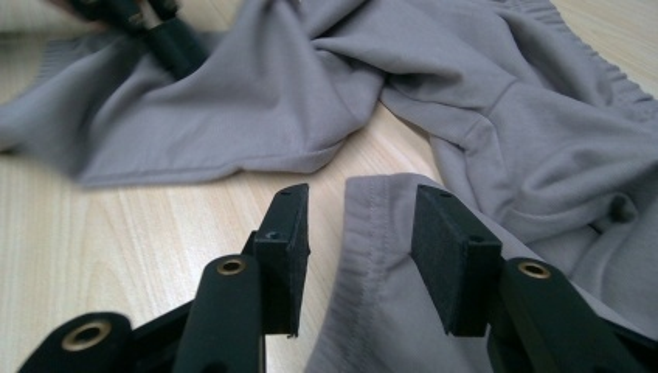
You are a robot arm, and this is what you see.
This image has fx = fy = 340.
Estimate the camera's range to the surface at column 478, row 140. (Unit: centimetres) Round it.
That's 17 centimetres.
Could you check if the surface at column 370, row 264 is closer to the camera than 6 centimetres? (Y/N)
N
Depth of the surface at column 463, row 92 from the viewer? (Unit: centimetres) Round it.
Estimated at 17 centimetres.
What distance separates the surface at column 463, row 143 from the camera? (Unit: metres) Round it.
0.17 metres from the camera.
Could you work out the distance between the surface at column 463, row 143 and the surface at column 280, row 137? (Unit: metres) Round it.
About 0.10 metres, straight-line.
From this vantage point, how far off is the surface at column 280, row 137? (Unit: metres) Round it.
That's 0.19 metres.
